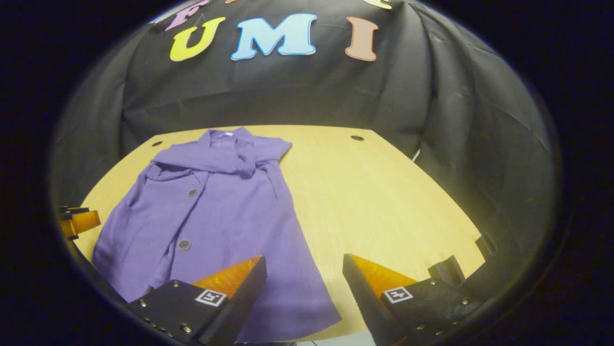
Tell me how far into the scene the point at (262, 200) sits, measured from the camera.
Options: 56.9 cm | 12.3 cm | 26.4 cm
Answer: 26.4 cm
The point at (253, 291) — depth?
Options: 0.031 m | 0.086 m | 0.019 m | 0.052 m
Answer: 0.086 m
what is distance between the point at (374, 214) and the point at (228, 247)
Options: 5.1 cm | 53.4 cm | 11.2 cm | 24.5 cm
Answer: 24.5 cm
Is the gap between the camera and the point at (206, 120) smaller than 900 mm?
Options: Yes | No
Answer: Yes
